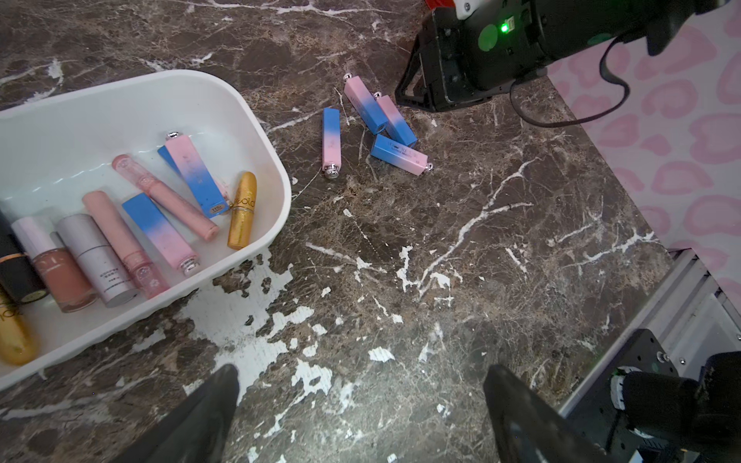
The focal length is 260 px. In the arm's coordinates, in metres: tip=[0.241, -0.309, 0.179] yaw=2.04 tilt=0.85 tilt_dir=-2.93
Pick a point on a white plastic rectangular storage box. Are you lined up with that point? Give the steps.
White plastic rectangular storage box: at (65, 134)
Going straight down, the gripper lands at: (313, 347)
Error right in the image ≈ -0.211 m
Error up in the image ≈ 0.153 m
Image right, in the arm's axes = (cos(yaw), sin(yaw)) = (cos(2.04), sin(2.04)) = (-0.452, 0.892)
Image up, in the arm's axes = (-sin(yaw), cos(yaw)) = (-0.892, -0.452)
Move = error right · image right + error up · image up = -0.211 · (-0.452, 0.892) + 0.153 · (-0.892, -0.452) = (-0.041, -0.257) m
Target = tip + move = (0.241, -0.309) + (-0.041, -0.257) = (0.200, -0.566) m
Distance to move = √((-0.041)² + (-0.257)²) = 0.260 m
Lined up (within 0.02 m)? 0.260 ≥ 0.02, so no
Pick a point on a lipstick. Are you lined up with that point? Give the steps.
Lipstick: at (124, 164)
Going straight down, the gripper lands at: (313, 347)
Error right in the image ≈ -0.180 m
Error up in the image ≈ 0.146 m
Image right, in the arm's axes = (cos(yaw), sin(yaw)) = (cos(2.04), sin(2.04)) = (-0.452, 0.892)
Image up, in the arm's axes = (-sin(yaw), cos(yaw)) = (-0.892, -0.452)
Move = error right · image right + error up · image up = -0.180 · (-0.452, 0.892) + 0.146 · (-0.892, -0.452) = (-0.049, -0.227) m
Target = tip + move = (0.241, -0.309) + (-0.049, -0.227) = (0.192, -0.536) m
Distance to move = √((-0.049)² + (-0.227)²) = 0.232 m
Lined up (within 0.02 m)? 0.232 ≥ 0.02, so no
